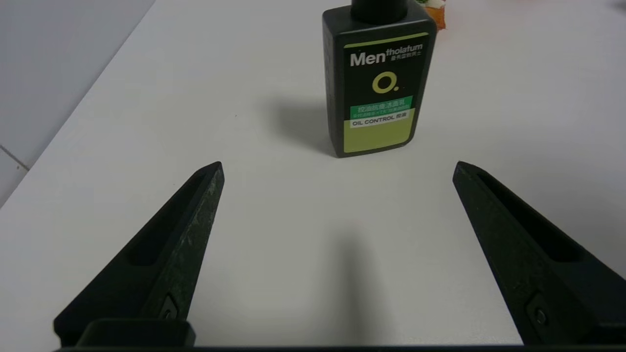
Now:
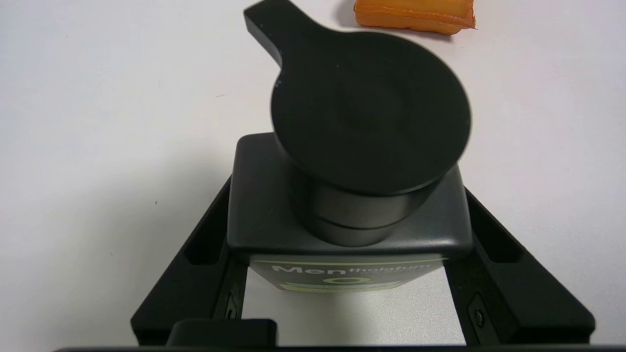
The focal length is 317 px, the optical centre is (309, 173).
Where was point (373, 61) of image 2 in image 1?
out of view
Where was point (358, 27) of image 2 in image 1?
hidden
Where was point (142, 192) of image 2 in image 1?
[226, 111]
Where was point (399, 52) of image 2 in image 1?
out of view
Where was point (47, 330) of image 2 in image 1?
[164, 174]
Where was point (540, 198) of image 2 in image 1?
[493, 114]
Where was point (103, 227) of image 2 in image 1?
[201, 127]
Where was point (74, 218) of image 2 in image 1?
[182, 123]
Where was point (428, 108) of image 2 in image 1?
out of view
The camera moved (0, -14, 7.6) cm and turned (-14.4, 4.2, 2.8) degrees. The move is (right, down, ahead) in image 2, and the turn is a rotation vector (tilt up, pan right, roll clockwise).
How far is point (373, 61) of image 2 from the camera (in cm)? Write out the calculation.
Match in image 1: out of view, so can't triangulate
Depth by eye ≈ 6.6 cm
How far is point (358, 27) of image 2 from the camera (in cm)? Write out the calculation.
Match in image 1: hidden, so can't triangulate
Depth by eye ≈ 24.8 cm
